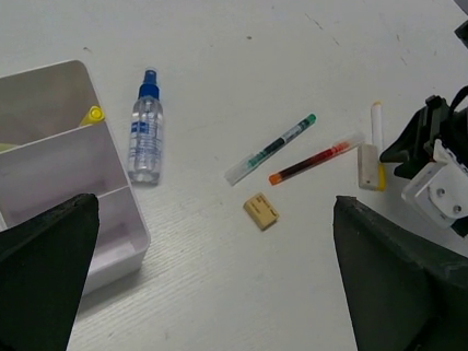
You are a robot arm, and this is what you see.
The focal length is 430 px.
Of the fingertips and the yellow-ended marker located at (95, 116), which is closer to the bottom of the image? The fingertips
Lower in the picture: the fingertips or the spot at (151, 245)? The spot at (151, 245)
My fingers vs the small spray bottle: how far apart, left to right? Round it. 8 cm to the left
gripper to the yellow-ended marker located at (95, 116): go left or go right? Left
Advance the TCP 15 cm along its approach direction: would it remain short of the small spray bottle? Yes
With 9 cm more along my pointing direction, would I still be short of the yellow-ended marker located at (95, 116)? Yes
